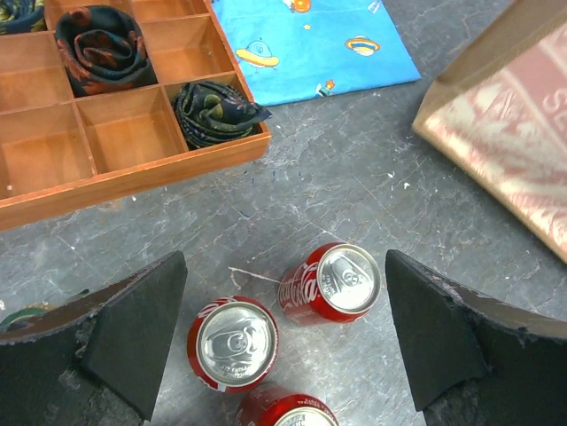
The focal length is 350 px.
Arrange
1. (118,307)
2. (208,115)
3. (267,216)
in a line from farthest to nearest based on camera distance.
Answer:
(267,216) > (208,115) > (118,307)

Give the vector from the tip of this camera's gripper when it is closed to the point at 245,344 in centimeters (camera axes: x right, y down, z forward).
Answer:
(-2.6, 6.9, 8.1)

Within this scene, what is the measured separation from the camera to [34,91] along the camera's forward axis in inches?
14.20

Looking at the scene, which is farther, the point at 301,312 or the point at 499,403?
the point at 301,312

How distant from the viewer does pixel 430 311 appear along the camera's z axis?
0.328ft

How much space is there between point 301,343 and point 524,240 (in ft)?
1.16

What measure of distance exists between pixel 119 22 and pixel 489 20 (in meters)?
0.64

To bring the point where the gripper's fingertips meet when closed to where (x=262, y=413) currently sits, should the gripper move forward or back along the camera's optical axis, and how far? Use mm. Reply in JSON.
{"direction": "forward", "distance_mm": 88}

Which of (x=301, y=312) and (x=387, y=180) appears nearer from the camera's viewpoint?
(x=301, y=312)

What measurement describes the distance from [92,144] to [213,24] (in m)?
0.19

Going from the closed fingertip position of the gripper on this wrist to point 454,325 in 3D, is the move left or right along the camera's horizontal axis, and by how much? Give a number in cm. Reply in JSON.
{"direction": "right", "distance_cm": 4.4}

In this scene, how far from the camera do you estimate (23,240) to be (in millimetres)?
317

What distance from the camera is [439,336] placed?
0.09 metres

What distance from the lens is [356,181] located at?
436 mm

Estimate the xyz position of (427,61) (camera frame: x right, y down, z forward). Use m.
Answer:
(0.222, -0.241, 0.549)

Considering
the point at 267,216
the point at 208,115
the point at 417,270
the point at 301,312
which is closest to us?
the point at 417,270

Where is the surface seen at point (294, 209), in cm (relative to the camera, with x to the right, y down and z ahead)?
(0.6, -0.3, 40.0)

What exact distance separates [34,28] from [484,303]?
0.45 m

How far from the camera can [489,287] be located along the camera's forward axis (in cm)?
43.4

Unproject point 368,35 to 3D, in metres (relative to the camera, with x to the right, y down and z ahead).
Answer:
(0.120, -0.268, 0.520)

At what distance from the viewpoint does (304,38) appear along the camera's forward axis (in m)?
0.48

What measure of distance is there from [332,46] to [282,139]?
0.17 m

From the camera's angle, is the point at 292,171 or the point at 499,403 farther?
the point at 292,171

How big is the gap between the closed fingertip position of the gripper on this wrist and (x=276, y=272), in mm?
225

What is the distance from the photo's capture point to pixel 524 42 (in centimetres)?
32.6

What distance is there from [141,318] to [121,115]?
32.5 cm

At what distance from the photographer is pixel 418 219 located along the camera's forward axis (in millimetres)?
441
